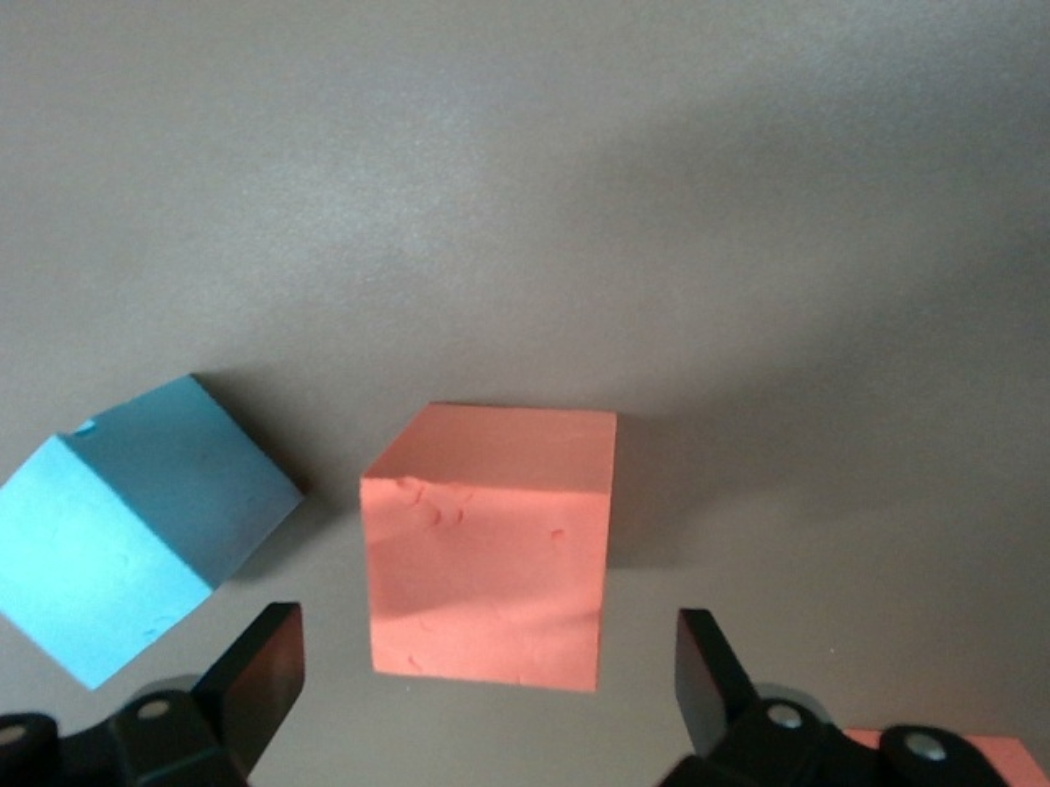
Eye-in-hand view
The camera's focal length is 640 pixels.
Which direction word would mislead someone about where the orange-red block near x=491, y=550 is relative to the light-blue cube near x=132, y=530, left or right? Left
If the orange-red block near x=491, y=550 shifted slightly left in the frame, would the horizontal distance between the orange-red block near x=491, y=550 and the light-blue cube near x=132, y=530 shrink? Yes
